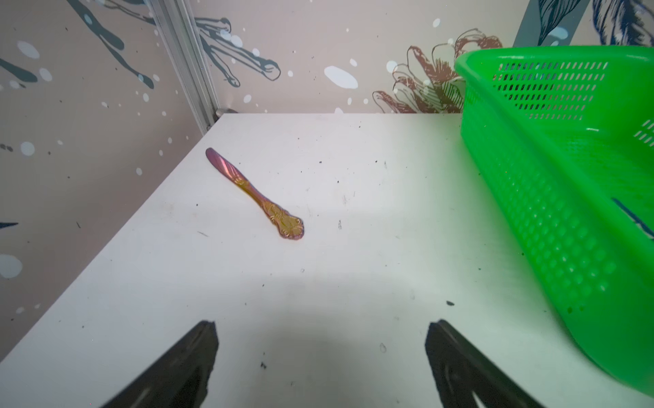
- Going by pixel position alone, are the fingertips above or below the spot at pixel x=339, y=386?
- Above
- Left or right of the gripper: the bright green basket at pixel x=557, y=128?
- Right
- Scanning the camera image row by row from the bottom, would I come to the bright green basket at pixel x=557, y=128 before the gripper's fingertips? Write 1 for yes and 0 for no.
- 0
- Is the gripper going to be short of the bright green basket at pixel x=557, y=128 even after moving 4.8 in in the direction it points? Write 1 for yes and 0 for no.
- 1
